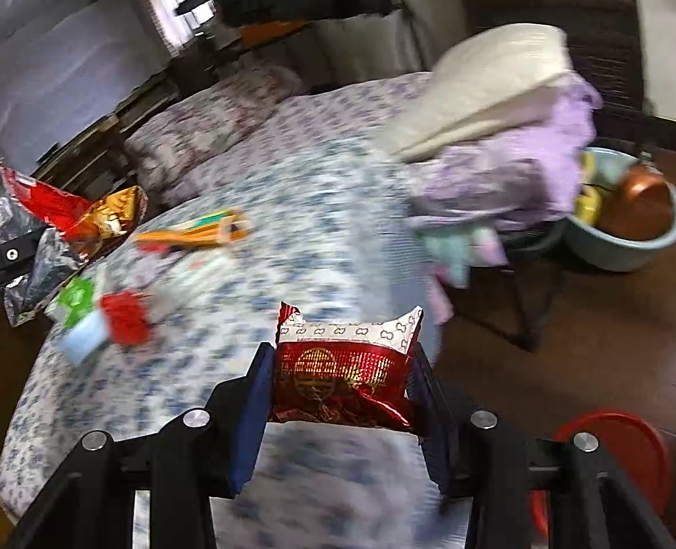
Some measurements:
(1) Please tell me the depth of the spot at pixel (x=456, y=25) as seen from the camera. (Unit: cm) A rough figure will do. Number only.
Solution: 104
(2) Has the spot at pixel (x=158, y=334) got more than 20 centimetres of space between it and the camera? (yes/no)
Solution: yes
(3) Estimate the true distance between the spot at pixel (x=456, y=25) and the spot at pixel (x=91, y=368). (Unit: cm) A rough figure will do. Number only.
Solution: 145
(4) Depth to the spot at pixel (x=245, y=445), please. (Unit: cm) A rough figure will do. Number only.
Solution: 8
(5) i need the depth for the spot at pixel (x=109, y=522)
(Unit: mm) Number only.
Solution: 47
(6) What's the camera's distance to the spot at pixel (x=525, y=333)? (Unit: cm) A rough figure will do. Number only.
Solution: 63
